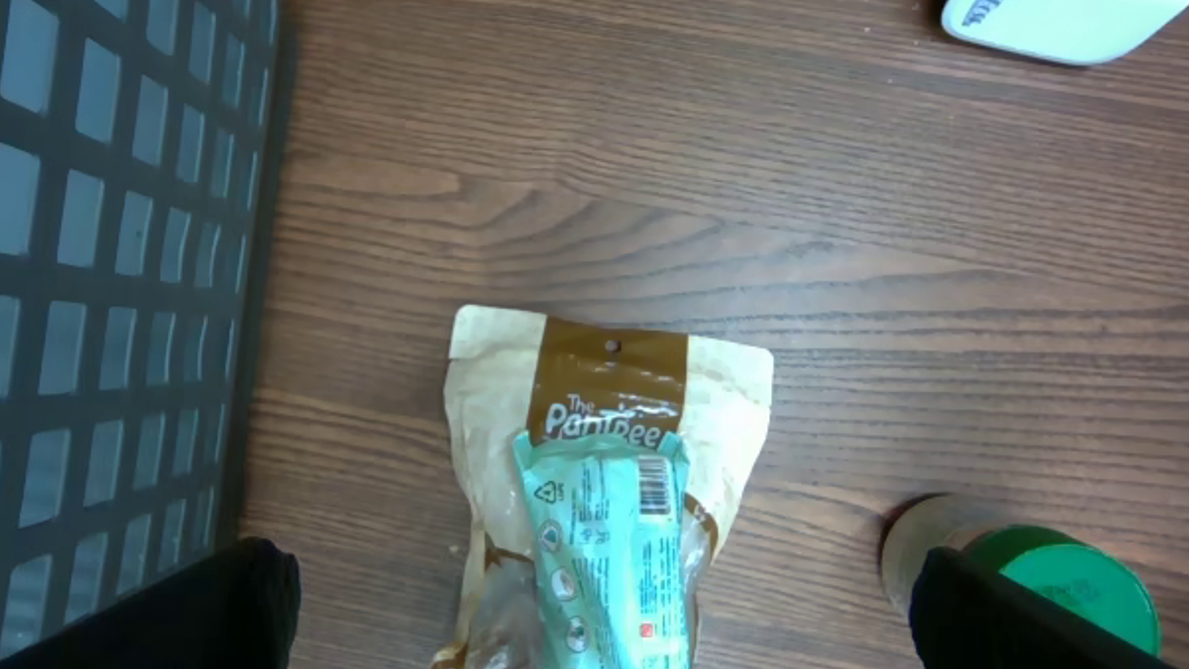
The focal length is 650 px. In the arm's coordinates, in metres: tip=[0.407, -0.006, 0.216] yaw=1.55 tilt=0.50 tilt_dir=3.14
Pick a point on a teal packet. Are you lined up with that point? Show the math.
Teal packet: pixel (602, 483)
Going straight down, the gripper lands at: (598, 445)
Offset right in the picture ≈ 0.002 m
Offset up in the picture ≈ -0.015 m
Picture right, in the arm's axes = (cos(yaw), sin(yaw)) = (cos(1.55), sin(1.55)) = (0.021, 1.000)
Picture up, in the arm's axes = (-sin(yaw), cos(yaw)) = (-1.000, 0.021)
Move = offset right * picture right + offset up * picture up = 0.002 * (0.021, 1.000) + (-0.015) * (-1.000, 0.021) = (0.015, 0.002) m
Target = tip + move = (0.407, -0.006) + (0.015, 0.002) = (0.422, -0.004) m
Length of the move = sqrt(0.015^2 + 0.002^2) = 0.015 m
Lined up (within 0.02 m)? 0.015 < 0.02, so yes
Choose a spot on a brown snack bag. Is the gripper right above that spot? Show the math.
Brown snack bag: pixel (558, 379)
Going straight down, the gripper lands at: (598, 445)
Offset right in the picture ≈ -0.018 m
Offset up in the picture ≈ 0.028 m
Picture right, in the arm's axes = (cos(yaw), sin(yaw)) = (cos(1.55), sin(1.55)) = (0.021, 1.000)
Picture up, in the arm's axes = (-sin(yaw), cos(yaw)) = (-1.000, 0.021)
Move = offset right * picture right + offset up * picture up = -0.018 * (0.021, 1.000) + 0.028 * (-1.000, 0.021) = (-0.028, -0.017) m
Target = tip + move = (0.407, -0.006) + (-0.028, -0.017) = (0.379, -0.023) m
Length of the move = sqrt((-0.028)^2 + (-0.017)^2) = 0.033 m
Lined up (within 0.02 m)? 0.033 >= 0.02, so no
